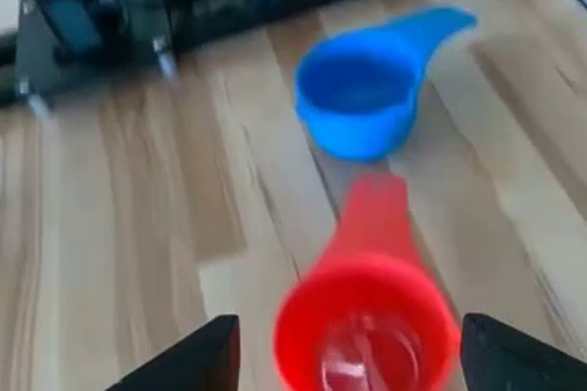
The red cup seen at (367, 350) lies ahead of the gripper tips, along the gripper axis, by 14.1cm.
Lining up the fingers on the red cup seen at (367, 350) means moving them 1.9cm to the right and 8.7cm down.
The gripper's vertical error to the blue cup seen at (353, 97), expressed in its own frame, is 3.0cm up.
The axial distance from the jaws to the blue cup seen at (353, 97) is 26.7cm.
